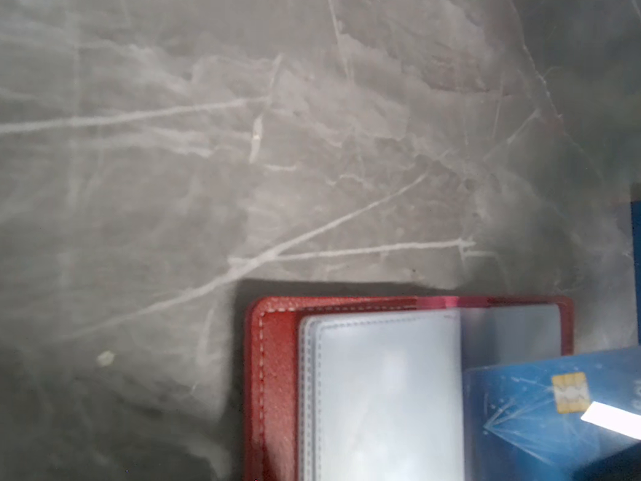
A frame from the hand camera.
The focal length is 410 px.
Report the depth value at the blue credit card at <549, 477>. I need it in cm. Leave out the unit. 12.6
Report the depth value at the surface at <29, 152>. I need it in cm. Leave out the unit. 7.3
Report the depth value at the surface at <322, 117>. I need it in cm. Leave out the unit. 11.7
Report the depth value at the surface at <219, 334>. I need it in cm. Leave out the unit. 9.3
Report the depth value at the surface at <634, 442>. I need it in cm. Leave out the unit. 12.1
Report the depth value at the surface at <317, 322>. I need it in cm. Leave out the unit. 10.4
